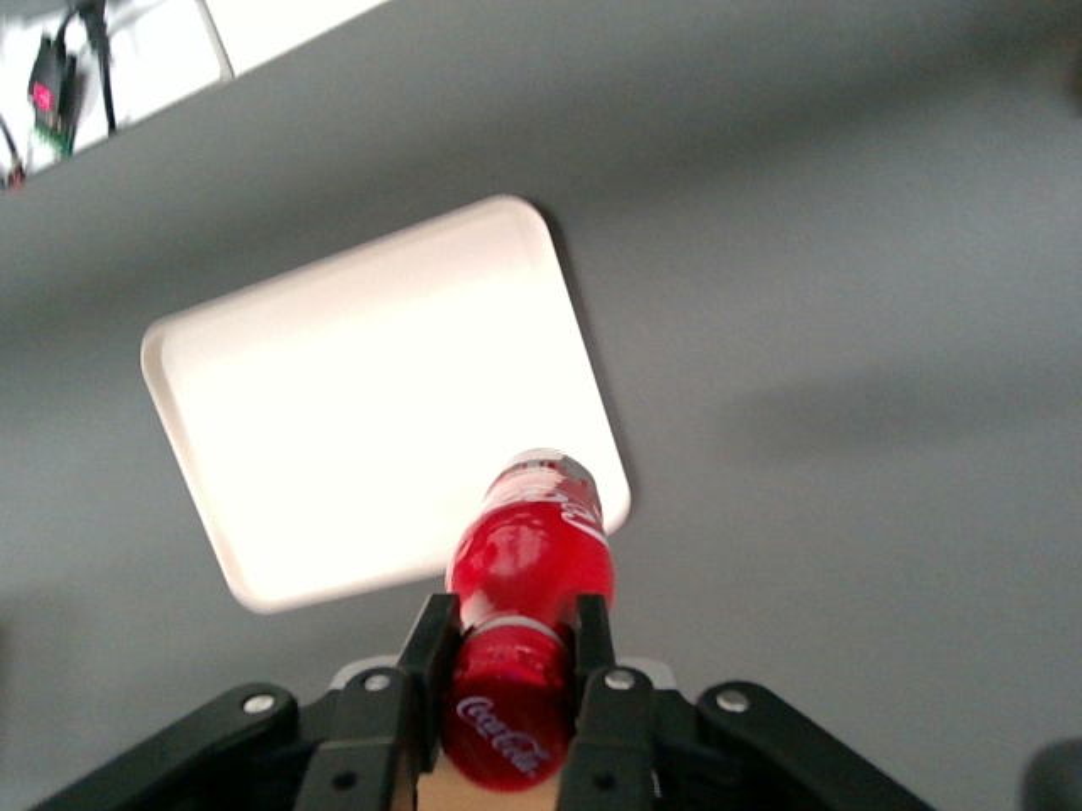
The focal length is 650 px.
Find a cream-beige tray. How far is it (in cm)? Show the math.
Location: (355, 389)
Endpoints: (332, 257), (434, 575)
Apparent size = √((434 - 332)² + (575 - 257)²) = 334 px
Physical size ≈ 27.0 cm
Distance from the camera = focal length · physical size / apparent size = 650 · 27.0 / 334 = 52.5 cm
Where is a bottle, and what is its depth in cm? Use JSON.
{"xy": [528, 558], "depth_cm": 16.4}
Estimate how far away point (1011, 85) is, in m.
0.408
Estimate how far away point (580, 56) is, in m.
0.450
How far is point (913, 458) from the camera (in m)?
0.459
